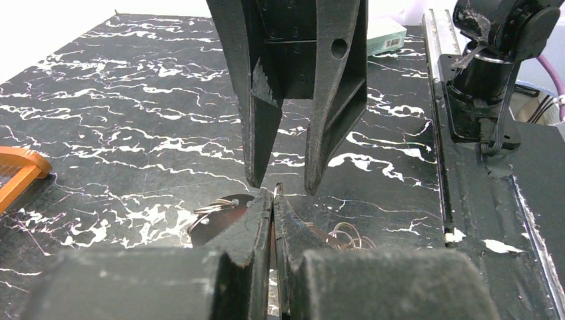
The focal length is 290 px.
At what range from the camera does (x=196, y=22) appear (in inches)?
24.83

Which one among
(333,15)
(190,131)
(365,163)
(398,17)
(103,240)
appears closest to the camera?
(333,15)

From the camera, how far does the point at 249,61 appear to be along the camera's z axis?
0.528 feet

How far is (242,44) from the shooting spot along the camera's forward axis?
0.16 metres

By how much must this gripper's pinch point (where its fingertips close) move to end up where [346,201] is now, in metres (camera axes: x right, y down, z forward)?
(0.072, 0.021, 0.138)

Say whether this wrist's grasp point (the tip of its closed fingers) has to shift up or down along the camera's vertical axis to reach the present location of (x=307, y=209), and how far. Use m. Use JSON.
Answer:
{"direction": "down", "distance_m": 0.028}

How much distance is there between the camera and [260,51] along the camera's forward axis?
172mm

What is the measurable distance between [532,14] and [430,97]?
0.14 meters

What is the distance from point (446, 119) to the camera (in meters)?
0.36

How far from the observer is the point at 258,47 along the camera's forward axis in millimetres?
169

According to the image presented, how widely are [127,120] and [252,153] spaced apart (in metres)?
0.31

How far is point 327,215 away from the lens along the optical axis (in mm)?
278

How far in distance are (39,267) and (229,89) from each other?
1.017 ft

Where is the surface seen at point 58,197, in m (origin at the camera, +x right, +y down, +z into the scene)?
(-0.242, 0.038, 0.316)

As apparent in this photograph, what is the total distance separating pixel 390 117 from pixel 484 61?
4.66 inches

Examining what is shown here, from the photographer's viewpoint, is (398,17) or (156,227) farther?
(398,17)

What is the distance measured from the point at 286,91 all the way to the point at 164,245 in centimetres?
17.9

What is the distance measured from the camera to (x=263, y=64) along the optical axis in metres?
0.18

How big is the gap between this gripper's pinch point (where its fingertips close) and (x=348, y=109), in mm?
87

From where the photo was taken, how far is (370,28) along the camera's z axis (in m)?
0.48

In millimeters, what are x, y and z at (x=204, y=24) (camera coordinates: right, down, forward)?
(-157, -300, 620)

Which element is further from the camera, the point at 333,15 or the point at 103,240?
the point at 103,240

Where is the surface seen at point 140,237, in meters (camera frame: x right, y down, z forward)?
(-0.131, 0.072, 0.274)

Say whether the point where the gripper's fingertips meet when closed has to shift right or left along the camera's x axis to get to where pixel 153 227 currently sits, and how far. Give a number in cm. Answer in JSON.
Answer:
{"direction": "left", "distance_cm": 11.9}

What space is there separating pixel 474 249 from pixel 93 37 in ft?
2.51

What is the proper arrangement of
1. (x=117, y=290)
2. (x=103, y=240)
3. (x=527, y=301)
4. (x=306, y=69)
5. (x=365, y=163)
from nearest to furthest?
(x=117, y=290)
(x=306, y=69)
(x=527, y=301)
(x=103, y=240)
(x=365, y=163)

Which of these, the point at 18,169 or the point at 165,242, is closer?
the point at 165,242
